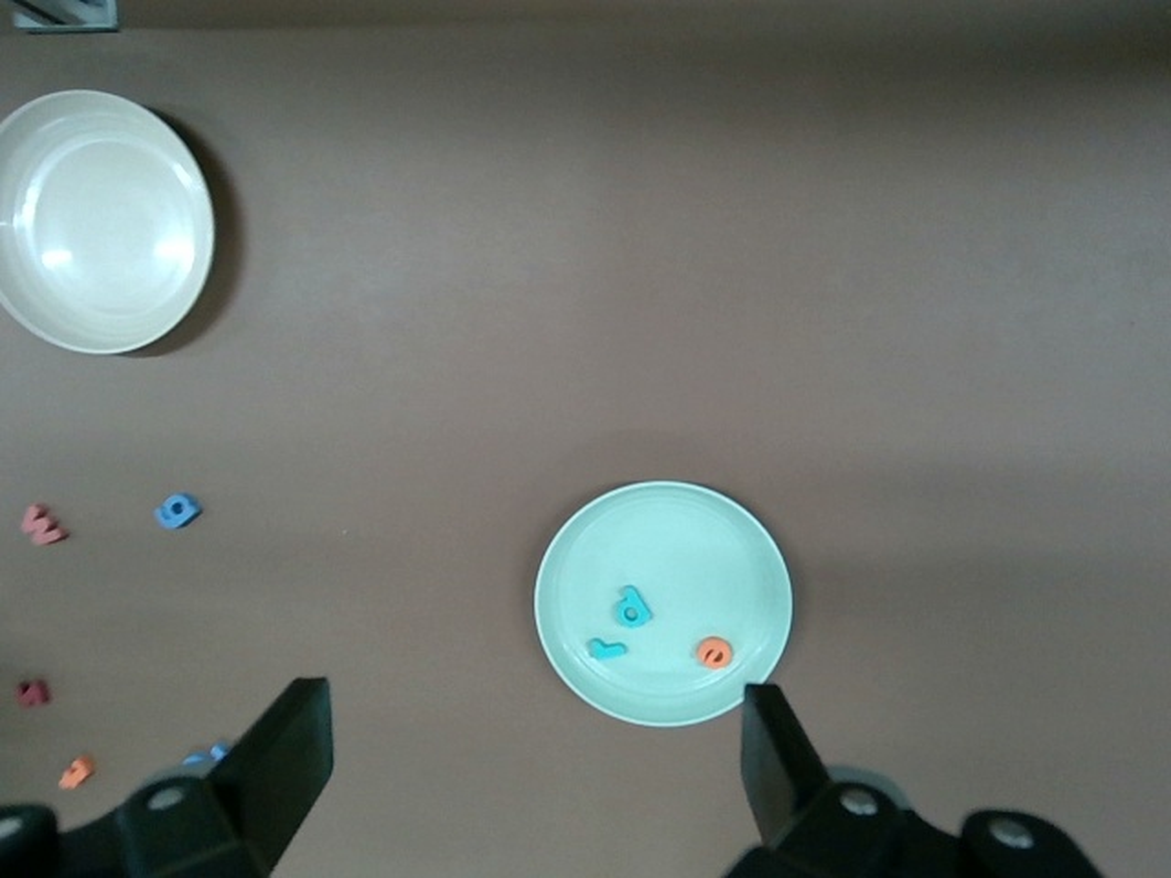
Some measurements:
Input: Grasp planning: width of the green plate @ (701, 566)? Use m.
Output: 0.198 m.
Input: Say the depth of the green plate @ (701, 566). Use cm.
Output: 56.1 cm.
